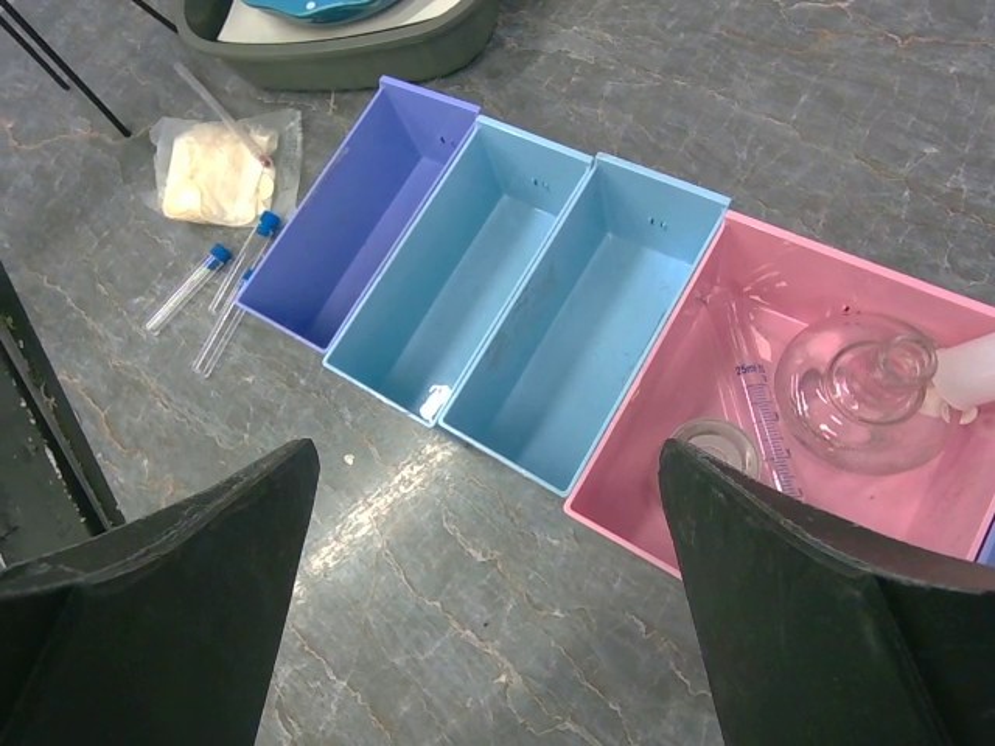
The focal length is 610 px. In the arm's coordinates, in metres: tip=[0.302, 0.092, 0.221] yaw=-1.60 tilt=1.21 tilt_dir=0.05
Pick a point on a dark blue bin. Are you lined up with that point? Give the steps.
Dark blue bin: at (375, 185)
Going straight down, the gripper lands at: (565, 532)
Offset right in the image ≈ -0.116 m
Offset up in the image ≈ 0.225 m
Image right, in the arm's axes = (cos(yaw), sin(yaw)) = (cos(-1.60), sin(-1.60)) = (-0.029, -1.000)
Image up, in the arm's axes = (-sin(yaw), cos(yaw)) = (1.000, -0.029)
Move = offset right × image right + offset up × image up = -0.116 × (-0.029, -1.000) + 0.225 × (1.000, -0.029) = (0.228, 0.109) m
New position = tip + move = (0.302, 0.092) + (0.228, 0.109) = (0.530, 0.201) m
Distance to move = √(0.228² + 0.109²) = 0.253 m
Lined up (within 0.02 m)? 0.253 ≥ 0.02, so no
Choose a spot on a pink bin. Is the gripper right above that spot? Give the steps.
Pink bin: at (938, 505)
Going straight down, the gripper lands at: (565, 532)
Offset right in the image ≈ 0.178 m
Offset up in the image ≈ 0.005 m
Image right, in the arm's axes = (cos(yaw), sin(yaw)) = (cos(-1.60), sin(-1.60)) = (-0.029, -1.000)
Image up, in the arm's axes = (-sin(yaw), cos(yaw)) = (1.000, -0.029)
Move = offset right × image right + offset up × image up = 0.178 × (-0.029, -1.000) + 0.005 × (1.000, -0.029) = (0.000, -0.178) m
New position = tip + move = (0.302, 0.092) + (0.000, -0.178) = (0.302, -0.086) m
Distance to move = √(0.000² + (-0.178)²) = 0.178 m
Lined up (within 0.02 m)? 0.178 ≥ 0.02, so no
